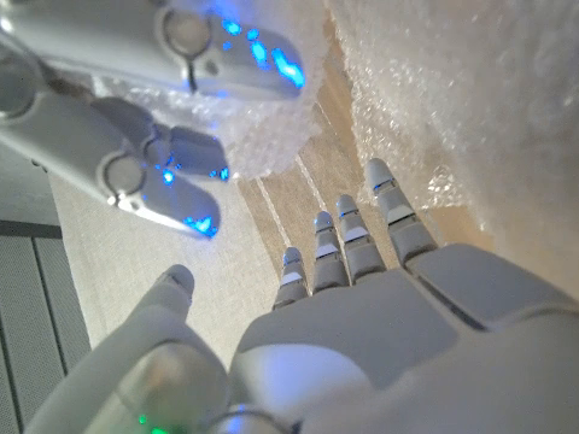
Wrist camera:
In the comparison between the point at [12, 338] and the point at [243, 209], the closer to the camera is the point at [243, 209].
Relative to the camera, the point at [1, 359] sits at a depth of 46in.
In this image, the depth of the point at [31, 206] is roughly 57in.
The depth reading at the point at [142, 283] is 28in.
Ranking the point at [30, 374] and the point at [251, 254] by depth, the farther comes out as the point at [30, 374].
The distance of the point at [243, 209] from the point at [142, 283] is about 13in.
